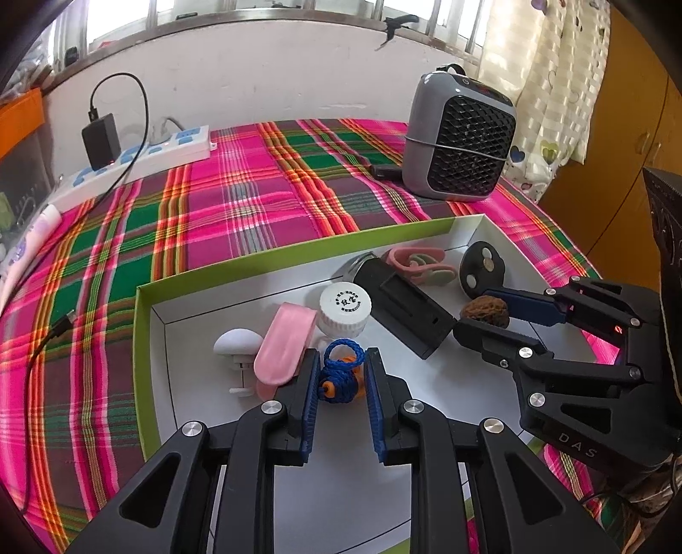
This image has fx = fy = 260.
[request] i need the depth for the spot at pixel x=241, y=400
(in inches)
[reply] 4.4
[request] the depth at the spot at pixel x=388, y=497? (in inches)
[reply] 3.6
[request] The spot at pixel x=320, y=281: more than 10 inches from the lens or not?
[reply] no
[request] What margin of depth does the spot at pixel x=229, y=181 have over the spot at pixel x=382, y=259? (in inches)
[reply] 2.4
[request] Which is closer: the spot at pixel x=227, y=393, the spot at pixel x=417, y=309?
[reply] spot at pixel x=227, y=393
